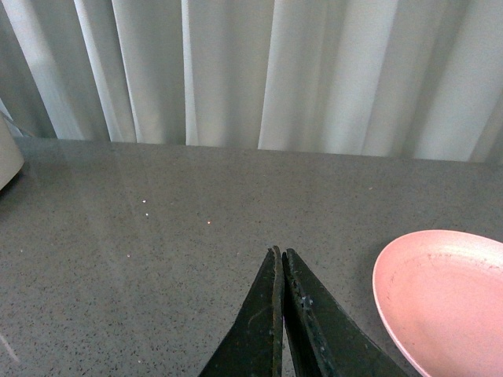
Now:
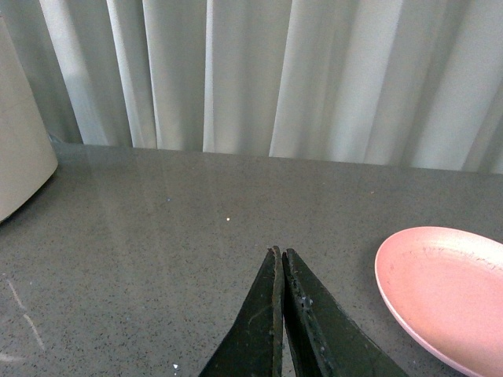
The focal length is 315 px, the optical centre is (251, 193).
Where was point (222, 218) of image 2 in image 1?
[203, 221]
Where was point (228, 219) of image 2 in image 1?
[209, 222]
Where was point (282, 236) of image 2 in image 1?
[268, 242]
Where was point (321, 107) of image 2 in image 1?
[313, 94]
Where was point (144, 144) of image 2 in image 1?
[121, 136]
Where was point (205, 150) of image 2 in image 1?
[188, 143]
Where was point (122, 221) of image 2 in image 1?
[91, 226]
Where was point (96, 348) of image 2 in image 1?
out of view
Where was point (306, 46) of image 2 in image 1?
[296, 25]
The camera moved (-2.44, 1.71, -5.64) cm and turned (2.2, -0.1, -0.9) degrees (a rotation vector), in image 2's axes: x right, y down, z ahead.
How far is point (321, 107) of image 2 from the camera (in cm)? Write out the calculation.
Match in image 1: (313, 94)
Lens distortion: small
Corrected for the turn = (313, 94) rotated by (-2.2, 0.1, 0.9) degrees = (314, 108)
Disparity in x = 314 - 321 = -7 px, too small to triangulate
Depth by eye ≈ 65.3 cm
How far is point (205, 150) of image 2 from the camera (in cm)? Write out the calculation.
Match in image 1: (188, 143)
Lens distortion: small
Corrected for the turn = (188, 143) rotated by (-2.2, 0.1, 0.9) degrees = (190, 154)
Disparity in x = 190 - 205 = -15 px
Pixels from centre = 190 - 251 = -61 px
Depth = (focal length × move right - pixels from centre × move ahead) / disparity = (315 × (-2.44) - (-61) × (-5.64)) / (-15) = (-768.6 - 344.04) / (-15) = -1112.64 / (-15) = 74.2 cm
